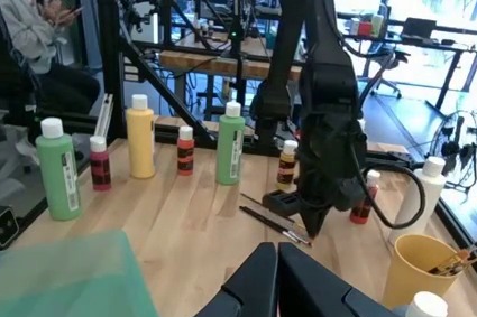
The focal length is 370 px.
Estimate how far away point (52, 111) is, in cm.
91.9
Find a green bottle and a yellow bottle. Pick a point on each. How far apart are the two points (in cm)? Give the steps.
Green bottle: pixel (55, 149), depth ≈ 53.5 cm
Yellow bottle: pixel (140, 123), depth ≈ 67.2 cm
Difference in the image plane ≈ 10.8 cm
Depth difference = 67.2 - 53.5 = 13.7 cm
Total distance = √(difference in the image plane² + depth difference²) = √(10.8² + 13.7²) = 17.4 cm
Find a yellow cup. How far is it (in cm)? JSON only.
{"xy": [422, 251], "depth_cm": 47.7}
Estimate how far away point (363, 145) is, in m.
0.463
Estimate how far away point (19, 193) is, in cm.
66.9
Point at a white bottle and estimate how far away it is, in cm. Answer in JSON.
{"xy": [427, 313], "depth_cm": 36.7}
